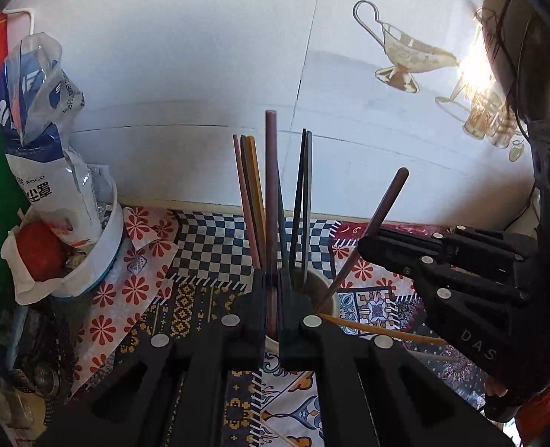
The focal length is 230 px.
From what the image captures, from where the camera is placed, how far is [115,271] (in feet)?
0.854

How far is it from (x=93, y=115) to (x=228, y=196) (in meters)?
0.221

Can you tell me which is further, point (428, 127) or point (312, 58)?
point (428, 127)

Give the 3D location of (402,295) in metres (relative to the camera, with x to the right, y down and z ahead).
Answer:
(0.204, 0.116, 0.313)

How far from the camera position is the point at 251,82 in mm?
186

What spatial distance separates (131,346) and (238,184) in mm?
261

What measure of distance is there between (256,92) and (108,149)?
0.694 feet

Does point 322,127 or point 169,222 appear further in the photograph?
point 169,222

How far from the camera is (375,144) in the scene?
0.781ft

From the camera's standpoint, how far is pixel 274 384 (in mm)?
223

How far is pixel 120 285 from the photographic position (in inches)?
9.85

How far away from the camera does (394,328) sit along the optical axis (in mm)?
279

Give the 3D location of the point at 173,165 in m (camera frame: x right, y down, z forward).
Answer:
(-0.130, -0.073, 0.266)

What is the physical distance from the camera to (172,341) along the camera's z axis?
6.5 cm

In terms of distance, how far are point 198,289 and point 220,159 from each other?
0.171 meters

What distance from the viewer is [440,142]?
0.222 metres

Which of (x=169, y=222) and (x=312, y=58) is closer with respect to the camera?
(x=312, y=58)
